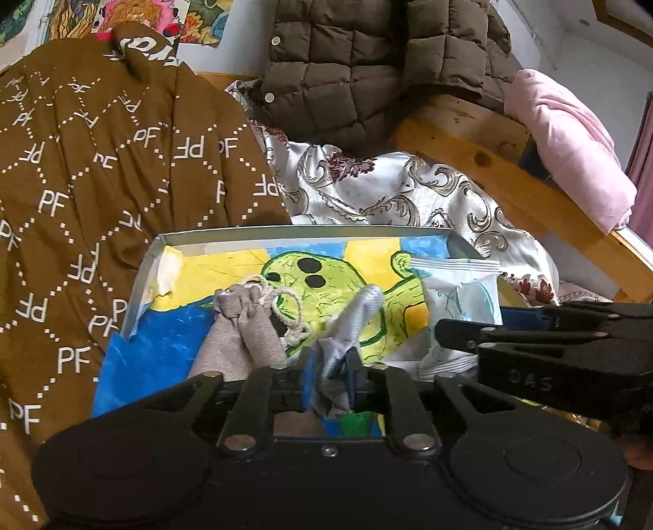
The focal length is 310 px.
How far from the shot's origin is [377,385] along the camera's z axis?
0.330 feet

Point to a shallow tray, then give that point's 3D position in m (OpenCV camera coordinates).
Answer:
[285, 234], at (-0.048, -0.051, 0.327)

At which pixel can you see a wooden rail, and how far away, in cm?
(509, 188), 38.6 cm

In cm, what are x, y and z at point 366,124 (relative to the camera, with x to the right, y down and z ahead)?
(6.7, -28.7, 50.3)

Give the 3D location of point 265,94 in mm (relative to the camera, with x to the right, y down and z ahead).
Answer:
(-133, -384, 532)

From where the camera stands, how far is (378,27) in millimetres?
425

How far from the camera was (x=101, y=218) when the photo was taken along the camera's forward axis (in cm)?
24.2

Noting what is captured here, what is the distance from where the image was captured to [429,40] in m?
0.352

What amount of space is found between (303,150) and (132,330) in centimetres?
43.9

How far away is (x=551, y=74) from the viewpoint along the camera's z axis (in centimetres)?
163.0

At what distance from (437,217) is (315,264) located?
186 mm

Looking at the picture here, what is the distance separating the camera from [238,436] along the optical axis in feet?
0.198

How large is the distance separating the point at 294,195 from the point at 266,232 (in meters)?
0.138

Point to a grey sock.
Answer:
(359, 314)

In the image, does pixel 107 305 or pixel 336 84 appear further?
pixel 336 84

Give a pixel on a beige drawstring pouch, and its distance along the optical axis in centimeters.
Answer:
(241, 326), 21.7 centimeters

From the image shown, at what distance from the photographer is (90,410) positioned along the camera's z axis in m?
0.156

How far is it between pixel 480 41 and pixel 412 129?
0.709 feet

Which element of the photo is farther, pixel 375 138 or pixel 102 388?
pixel 375 138

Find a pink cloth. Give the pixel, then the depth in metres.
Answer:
(563,142), 0.288 metres

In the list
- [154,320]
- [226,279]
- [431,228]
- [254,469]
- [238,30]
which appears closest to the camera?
[254,469]

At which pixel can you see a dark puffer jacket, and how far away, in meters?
(359, 61), 0.473 meters

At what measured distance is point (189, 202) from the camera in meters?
0.299
